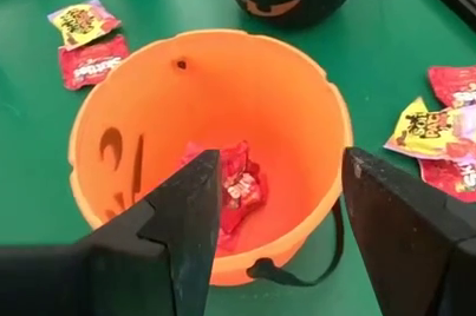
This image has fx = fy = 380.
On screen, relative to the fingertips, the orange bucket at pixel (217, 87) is higher.
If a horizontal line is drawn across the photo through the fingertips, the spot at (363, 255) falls below it.
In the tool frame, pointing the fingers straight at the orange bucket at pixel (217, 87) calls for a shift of 3 centimeters to the left and 4 centimeters down.
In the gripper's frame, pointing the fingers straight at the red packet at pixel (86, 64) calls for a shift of 20 centimeters to the left and 6 centimeters down.
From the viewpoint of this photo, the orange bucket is 32 centimeters away.
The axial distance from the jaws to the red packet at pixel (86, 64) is 35 centimeters.
